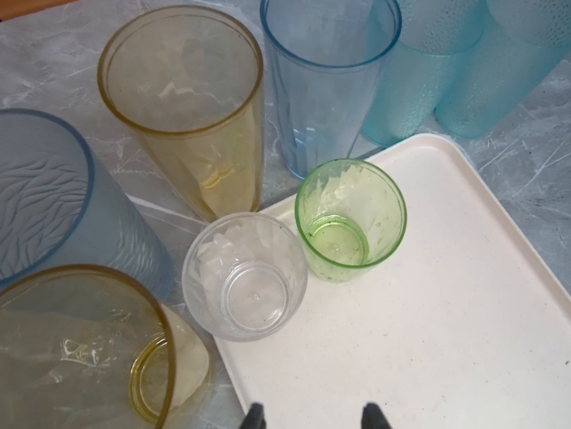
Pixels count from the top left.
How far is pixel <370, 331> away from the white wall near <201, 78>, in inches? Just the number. White wall not found.
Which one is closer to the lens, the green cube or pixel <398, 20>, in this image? Can't see any green cube.
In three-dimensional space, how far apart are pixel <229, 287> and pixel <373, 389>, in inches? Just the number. 5.3
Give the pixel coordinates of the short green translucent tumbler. <348, 221>
